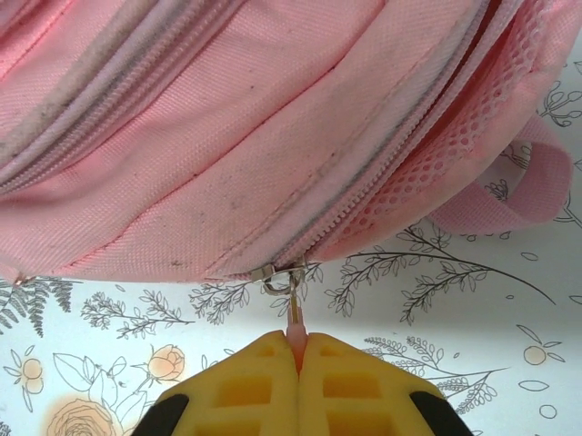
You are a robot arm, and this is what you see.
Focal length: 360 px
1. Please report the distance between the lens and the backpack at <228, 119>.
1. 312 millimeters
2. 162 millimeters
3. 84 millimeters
3. 84 millimeters
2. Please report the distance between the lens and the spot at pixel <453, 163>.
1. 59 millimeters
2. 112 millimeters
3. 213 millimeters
2. 112 millimeters
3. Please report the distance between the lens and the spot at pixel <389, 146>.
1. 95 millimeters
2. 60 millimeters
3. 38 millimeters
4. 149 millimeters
1. 95 millimeters
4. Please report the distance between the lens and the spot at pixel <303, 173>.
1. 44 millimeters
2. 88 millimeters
2. 88 millimeters
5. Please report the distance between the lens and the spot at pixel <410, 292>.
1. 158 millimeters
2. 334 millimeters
1. 158 millimeters
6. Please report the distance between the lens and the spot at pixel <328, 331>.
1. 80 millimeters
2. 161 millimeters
2. 161 millimeters
